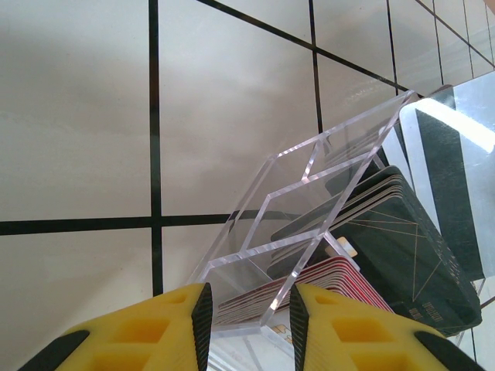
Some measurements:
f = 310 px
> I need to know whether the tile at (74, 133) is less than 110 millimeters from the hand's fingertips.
Yes
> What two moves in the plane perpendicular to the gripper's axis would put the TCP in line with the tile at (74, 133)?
59 millimeters left, then 43 millimeters up
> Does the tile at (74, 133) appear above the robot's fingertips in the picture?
Yes
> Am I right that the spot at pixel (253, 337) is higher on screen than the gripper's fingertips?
No
